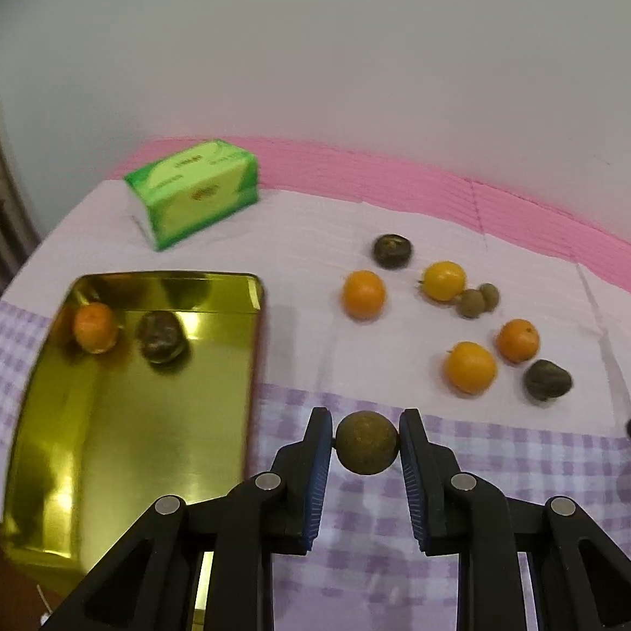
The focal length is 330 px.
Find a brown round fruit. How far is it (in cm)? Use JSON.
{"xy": [365, 443], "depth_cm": 10.9}
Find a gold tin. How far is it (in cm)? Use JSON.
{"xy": [91, 451], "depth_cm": 17.2}
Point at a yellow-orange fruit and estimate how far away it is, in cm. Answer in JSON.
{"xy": [443, 281], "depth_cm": 28.6}
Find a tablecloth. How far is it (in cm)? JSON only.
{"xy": [497, 451], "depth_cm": 22.5}
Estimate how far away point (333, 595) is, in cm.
15.4
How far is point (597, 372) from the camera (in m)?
0.28
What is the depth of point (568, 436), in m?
0.24
